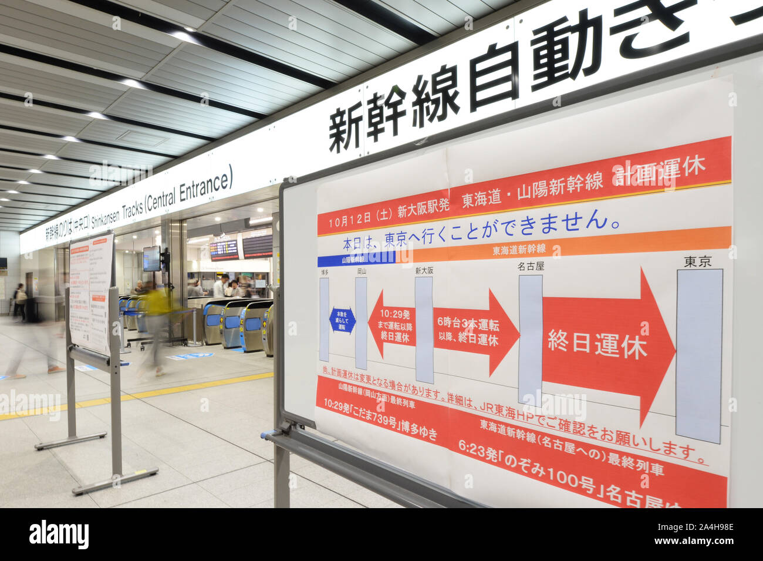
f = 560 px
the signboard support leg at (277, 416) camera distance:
250 cm
